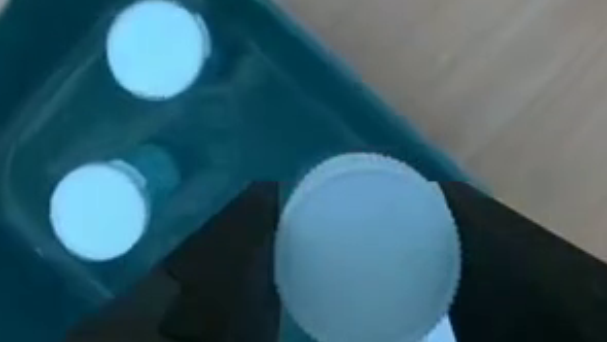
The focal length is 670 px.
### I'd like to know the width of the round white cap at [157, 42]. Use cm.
Probably around 2.6 centimeters.

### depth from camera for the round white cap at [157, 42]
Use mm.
That's 178 millimeters.

